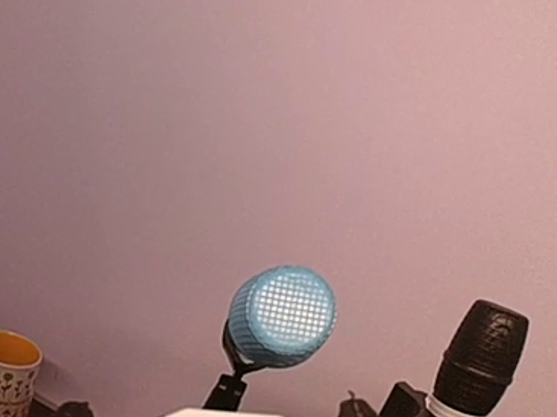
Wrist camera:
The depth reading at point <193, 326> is 66 cm.
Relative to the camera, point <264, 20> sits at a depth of 62 cm.
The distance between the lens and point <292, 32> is 62 cm.
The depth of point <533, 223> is 59 cm.
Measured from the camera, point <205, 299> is 66 cm away.
